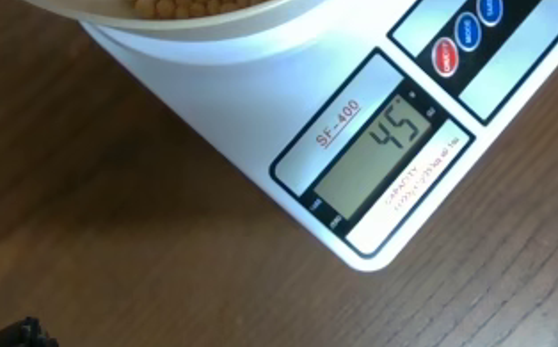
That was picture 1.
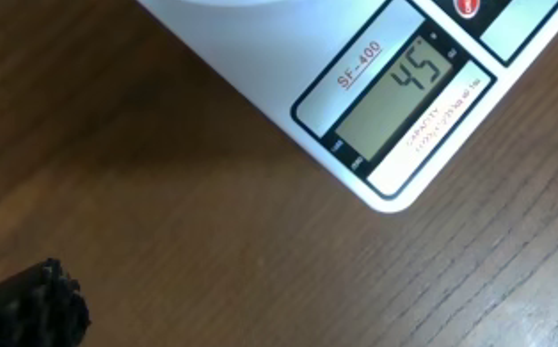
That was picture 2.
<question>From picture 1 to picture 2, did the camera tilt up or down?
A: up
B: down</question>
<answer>B</answer>
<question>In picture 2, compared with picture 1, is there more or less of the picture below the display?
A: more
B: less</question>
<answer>A</answer>
